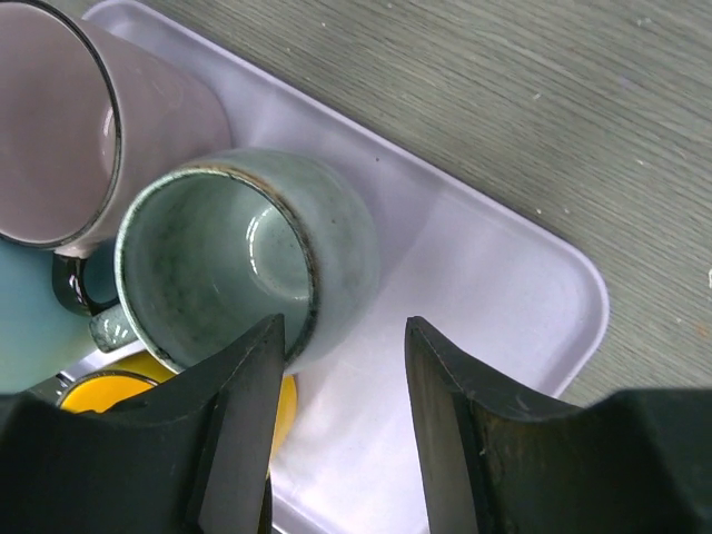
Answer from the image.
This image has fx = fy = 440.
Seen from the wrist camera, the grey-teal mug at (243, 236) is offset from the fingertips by 52 millimeters left.
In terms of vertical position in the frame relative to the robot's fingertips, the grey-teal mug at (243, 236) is further up.
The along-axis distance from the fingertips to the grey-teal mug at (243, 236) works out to 72 millimeters.
